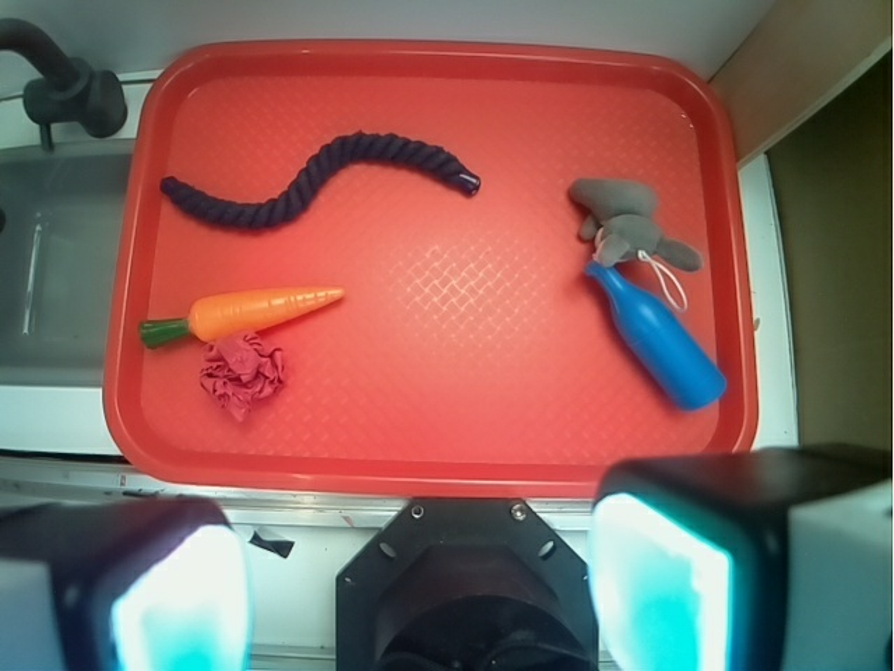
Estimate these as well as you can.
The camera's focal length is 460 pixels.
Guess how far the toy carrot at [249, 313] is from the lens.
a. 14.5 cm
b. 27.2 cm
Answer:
b.
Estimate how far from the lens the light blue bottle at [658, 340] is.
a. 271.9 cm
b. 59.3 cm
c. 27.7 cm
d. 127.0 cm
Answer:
c.
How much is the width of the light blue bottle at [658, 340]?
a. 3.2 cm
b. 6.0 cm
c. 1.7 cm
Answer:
a.
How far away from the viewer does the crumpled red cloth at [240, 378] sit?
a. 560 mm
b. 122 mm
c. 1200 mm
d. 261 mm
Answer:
d.
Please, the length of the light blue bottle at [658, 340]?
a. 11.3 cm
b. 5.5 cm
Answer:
a.
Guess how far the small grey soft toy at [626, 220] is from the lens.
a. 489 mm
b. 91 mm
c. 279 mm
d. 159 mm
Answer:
c.
